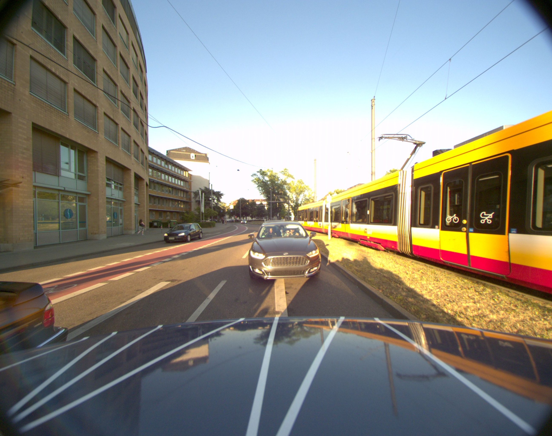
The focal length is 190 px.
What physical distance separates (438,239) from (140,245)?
638 inches

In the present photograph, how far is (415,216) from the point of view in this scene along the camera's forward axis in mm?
6178

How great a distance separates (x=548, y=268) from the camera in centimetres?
309

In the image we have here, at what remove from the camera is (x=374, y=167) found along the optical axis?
15.7 m

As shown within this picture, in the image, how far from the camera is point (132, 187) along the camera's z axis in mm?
20670

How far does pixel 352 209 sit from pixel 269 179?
209ft

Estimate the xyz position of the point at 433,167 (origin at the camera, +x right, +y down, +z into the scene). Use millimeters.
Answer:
(4385, -1489, 5434)

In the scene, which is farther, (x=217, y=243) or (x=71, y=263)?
(x=217, y=243)

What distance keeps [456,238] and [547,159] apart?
7.05 feet

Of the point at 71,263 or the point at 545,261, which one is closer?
the point at 545,261

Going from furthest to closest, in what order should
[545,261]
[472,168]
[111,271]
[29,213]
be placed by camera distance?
[29,213], [111,271], [472,168], [545,261]

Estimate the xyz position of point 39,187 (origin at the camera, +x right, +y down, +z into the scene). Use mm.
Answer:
(-13575, -1837, 11067)

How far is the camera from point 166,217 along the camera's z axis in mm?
46830

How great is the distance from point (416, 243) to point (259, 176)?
217 ft

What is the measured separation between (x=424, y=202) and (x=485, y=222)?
2.29m

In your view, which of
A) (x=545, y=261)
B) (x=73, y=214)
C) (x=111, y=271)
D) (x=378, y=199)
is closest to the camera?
(x=545, y=261)

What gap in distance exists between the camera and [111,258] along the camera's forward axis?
9401mm

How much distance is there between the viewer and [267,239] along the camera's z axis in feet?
22.0

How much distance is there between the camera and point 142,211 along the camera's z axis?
25242mm

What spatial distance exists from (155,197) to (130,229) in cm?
2570

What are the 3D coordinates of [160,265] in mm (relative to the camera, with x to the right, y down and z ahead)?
(-4470, 1754, 7457)

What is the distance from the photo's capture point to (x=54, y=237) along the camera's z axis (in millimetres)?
12145

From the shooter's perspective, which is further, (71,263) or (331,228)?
(331,228)
